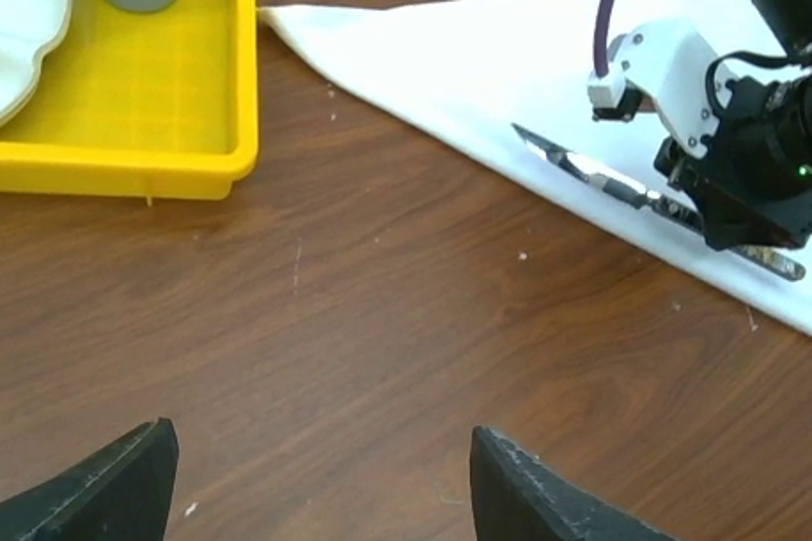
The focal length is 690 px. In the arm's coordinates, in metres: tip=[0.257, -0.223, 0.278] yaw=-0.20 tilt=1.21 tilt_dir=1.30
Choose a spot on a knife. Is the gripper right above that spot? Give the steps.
Knife: at (582, 167)
Where the gripper would land: (256, 534)
Offset right in the picture ≈ 0.227 m
Offset up in the picture ≈ 0.263 m
Picture right, in the arm's axes = (cos(yaw), sin(yaw)) = (cos(-0.20), sin(-0.20)) = (0.980, -0.199)
Picture up, in the arm's axes = (-sin(yaw), cos(yaw)) = (0.199, 0.980)
Move = offset right * picture right + offset up * picture up = 0.227 * (0.980, -0.199) + 0.263 * (0.199, 0.980) = (0.275, 0.213) m
Target = tip + move = (0.257, -0.223) + (0.275, 0.213) = (0.532, -0.010) m
Distance to move = sqrt(0.275^2 + 0.213^2) = 0.348 m
Lined up (within 0.02 m)? 0.348 >= 0.02, so no
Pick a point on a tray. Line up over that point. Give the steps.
Tray: at (140, 110)
Where the gripper would land: (256, 534)
Offset right in the picture ≈ -0.090 m
Offset up in the picture ≈ 0.268 m
Picture right, in the arm's axes = (cos(yaw), sin(yaw)) = (cos(-0.20), sin(-0.20)) = (0.980, -0.199)
Picture up, in the arm's axes = (-sin(yaw), cos(yaw)) = (0.199, 0.980)
Move = offset right * picture right + offset up * picture up = -0.090 * (0.980, -0.199) + 0.268 * (0.199, 0.980) = (-0.035, 0.281) m
Target = tip + move = (0.257, -0.223) + (-0.035, 0.281) = (0.222, 0.058) m
Distance to move = sqrt((-0.035)^2 + 0.281^2) = 0.283 m
Lined up before the move (within 0.02 m)? 0.283 >= 0.02, so no
